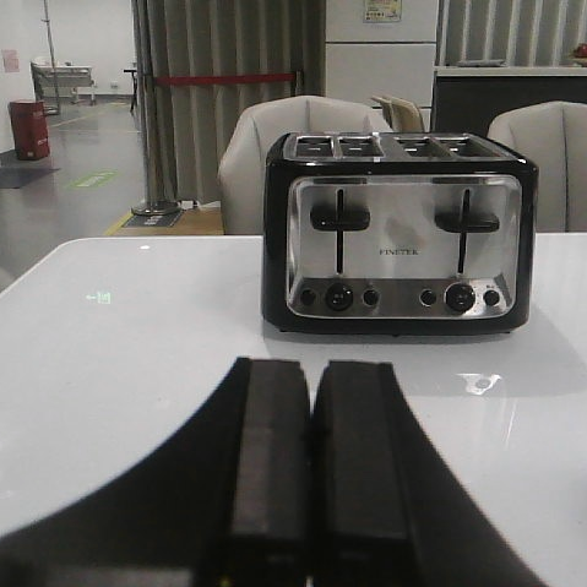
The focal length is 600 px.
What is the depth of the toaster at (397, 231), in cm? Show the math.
True size ≈ 25.1 cm
Opposite edges: (264, 230), (533, 234)
Apparent size = sqrt((533 - 264)^2 + (234 - 230)^2) = 269 px
Distance = focal length * true size / apparent size = 600 * 25.1 / 269 = 56.0 cm
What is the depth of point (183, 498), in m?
0.072
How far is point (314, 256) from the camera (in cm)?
56.6
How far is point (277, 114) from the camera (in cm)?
151.9
